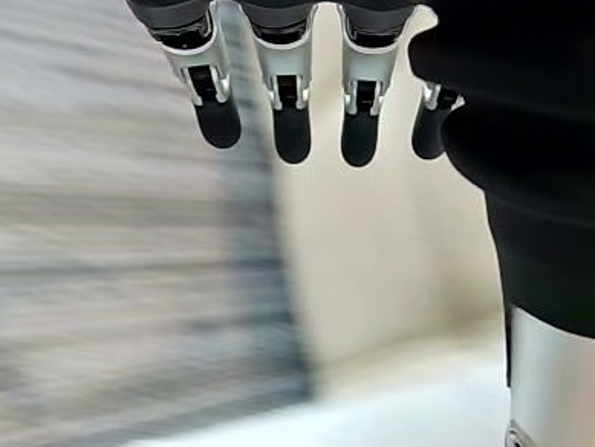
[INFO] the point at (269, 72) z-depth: 17.1 centimeters
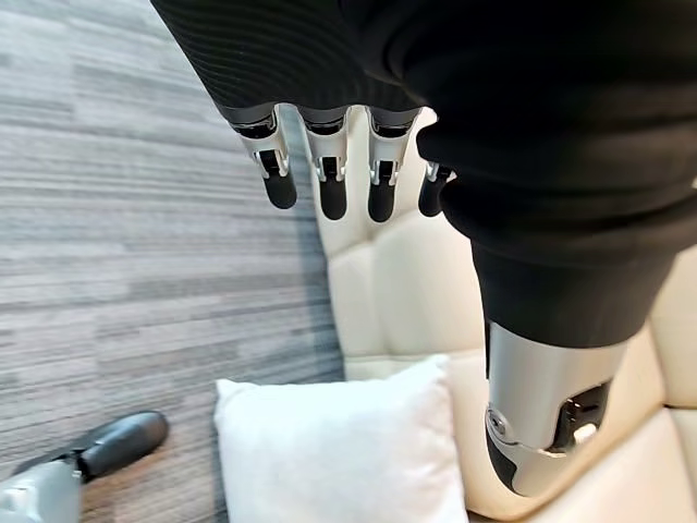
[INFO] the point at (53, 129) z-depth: 55.6 centimeters
